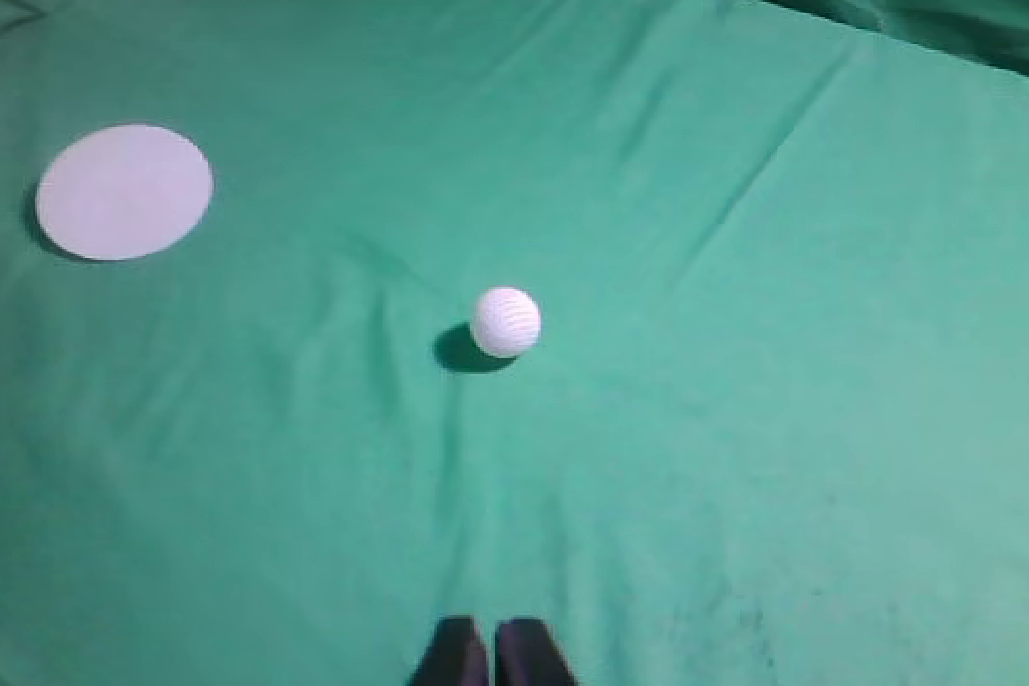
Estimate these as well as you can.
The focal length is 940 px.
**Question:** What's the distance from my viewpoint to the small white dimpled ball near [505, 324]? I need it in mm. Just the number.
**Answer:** 525

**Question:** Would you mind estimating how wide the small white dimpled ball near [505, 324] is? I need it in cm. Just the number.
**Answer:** 3.9

